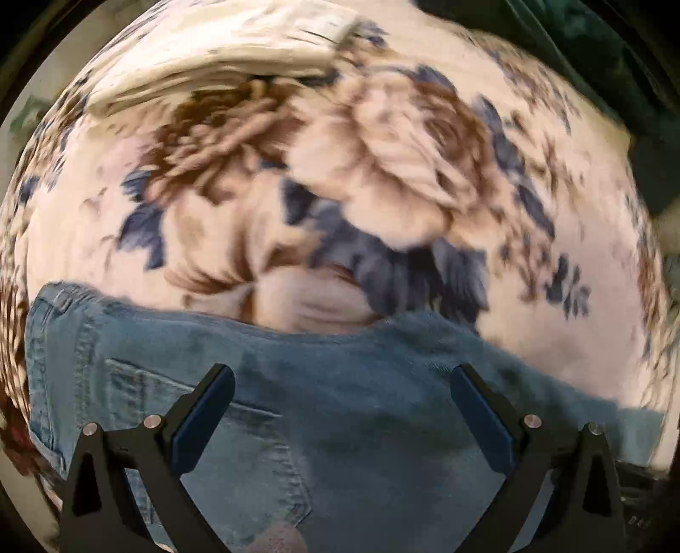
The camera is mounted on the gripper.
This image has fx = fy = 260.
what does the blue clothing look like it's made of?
denim
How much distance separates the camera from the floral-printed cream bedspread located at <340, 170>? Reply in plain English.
The distance from the camera to the floral-printed cream bedspread located at <340, 170> is 6.5 inches.
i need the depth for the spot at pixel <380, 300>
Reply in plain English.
Seen from the camera, the spot at pixel <380, 300> lies at a depth of 6.2 inches.
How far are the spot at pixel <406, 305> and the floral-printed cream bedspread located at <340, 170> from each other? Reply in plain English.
The spot at pixel <406, 305> and the floral-printed cream bedspread located at <340, 170> sit about 3.9 inches from each other.
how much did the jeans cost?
can't tell from the photo
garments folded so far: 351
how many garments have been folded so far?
351 garments
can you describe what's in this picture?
a gripper with two dark jaws is over a pair of blue jeans lying on a cream fabric with big flowers, with a folded cream cloth near the top.
